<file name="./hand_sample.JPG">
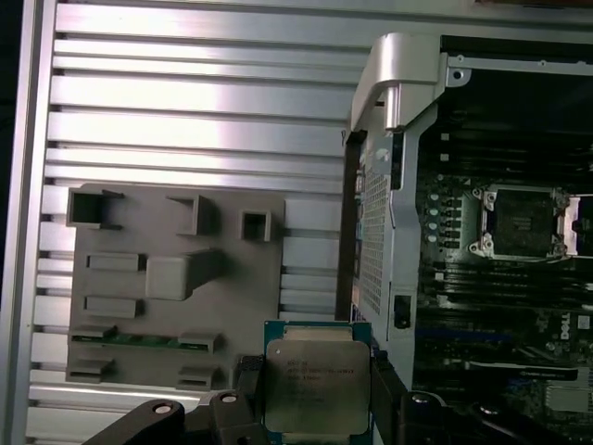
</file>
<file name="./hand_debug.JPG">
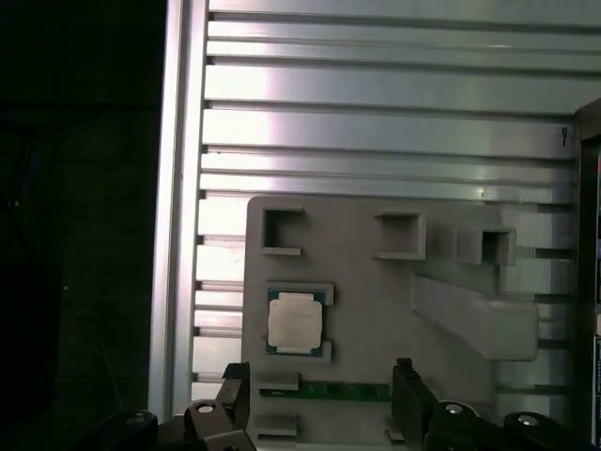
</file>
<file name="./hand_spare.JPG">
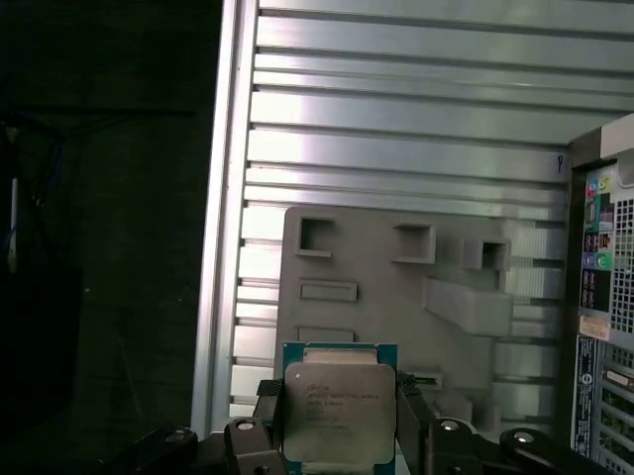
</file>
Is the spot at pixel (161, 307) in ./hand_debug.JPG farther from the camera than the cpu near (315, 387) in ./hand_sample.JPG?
yes
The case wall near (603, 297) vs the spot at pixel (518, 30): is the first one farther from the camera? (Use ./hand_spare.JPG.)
no
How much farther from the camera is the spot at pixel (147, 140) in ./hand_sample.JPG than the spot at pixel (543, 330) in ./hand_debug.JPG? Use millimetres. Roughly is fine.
72
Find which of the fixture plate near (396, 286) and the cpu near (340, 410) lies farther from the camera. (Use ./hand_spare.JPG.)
fixture plate
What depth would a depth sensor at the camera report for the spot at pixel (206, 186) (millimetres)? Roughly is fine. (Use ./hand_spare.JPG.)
1232
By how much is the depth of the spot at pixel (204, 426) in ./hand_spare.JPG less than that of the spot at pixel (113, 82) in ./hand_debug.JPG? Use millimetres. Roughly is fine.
761
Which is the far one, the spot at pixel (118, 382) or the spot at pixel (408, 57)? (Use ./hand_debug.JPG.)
spot at pixel (118, 382)
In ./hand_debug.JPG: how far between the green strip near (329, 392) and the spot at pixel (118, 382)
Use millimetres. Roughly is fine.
1080
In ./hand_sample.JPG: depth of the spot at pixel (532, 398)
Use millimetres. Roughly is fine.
364
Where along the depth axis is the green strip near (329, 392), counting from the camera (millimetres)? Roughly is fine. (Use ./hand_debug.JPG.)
298
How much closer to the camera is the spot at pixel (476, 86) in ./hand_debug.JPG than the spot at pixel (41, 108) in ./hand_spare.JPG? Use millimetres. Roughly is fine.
806
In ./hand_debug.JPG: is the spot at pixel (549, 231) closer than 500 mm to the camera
yes
